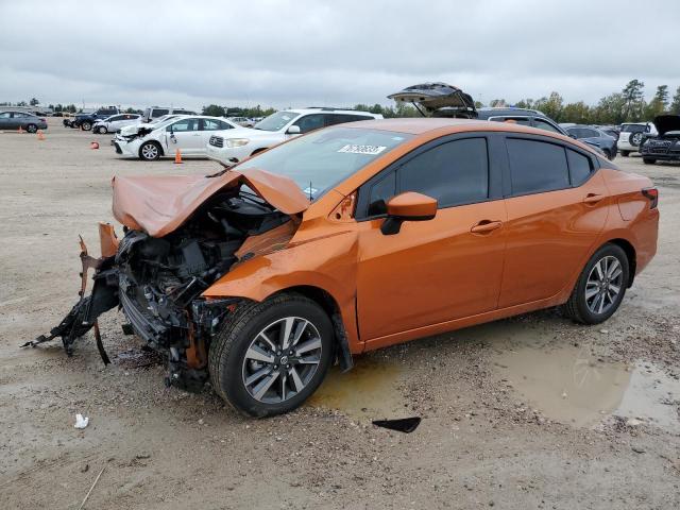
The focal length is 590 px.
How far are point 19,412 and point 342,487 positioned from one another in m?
1.98

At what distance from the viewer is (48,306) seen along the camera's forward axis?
5090mm

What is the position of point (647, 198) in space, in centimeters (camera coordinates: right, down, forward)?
(270, -50, 518)

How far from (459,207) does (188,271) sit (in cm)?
181

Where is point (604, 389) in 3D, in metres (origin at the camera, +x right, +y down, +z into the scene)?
(1.81, 0.92, 4.05)

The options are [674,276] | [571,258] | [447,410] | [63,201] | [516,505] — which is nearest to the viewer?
[516,505]

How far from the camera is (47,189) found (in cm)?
1195

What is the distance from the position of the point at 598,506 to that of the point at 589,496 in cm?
7

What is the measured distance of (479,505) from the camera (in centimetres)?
283

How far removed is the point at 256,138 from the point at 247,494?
1377cm

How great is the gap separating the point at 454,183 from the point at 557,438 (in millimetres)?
1731

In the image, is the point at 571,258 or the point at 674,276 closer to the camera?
the point at 571,258

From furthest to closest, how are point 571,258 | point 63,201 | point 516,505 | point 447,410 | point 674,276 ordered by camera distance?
1. point 63,201
2. point 674,276
3. point 571,258
4. point 447,410
5. point 516,505

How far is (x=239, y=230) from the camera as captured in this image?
379 centimetres

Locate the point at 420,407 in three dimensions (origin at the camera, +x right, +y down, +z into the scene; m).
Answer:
(0.50, 0.95, 3.70)

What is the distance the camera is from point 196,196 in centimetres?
366

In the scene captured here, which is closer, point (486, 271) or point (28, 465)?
point (28, 465)

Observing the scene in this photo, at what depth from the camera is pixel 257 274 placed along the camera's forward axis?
10.6 ft

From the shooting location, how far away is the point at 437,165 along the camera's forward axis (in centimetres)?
397

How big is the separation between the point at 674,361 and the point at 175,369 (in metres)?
3.66

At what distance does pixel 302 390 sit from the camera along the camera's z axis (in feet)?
11.7

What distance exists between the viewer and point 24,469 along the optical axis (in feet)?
9.79

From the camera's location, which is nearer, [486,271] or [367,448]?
[367,448]
